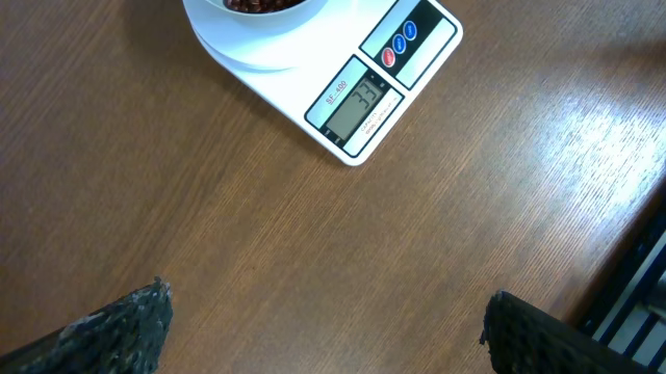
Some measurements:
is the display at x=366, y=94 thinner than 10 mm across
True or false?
false
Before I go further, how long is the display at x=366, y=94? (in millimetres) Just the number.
51
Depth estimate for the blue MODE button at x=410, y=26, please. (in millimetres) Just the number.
280
